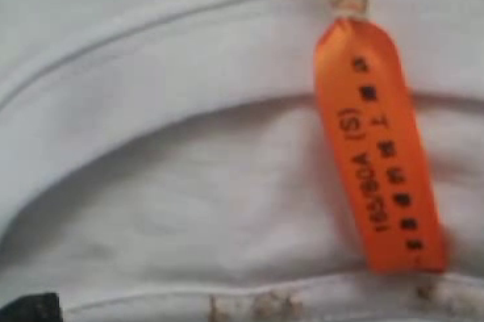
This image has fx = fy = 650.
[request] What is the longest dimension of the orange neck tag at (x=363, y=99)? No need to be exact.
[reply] It's 2 inches long.
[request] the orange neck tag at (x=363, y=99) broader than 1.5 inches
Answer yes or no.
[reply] No
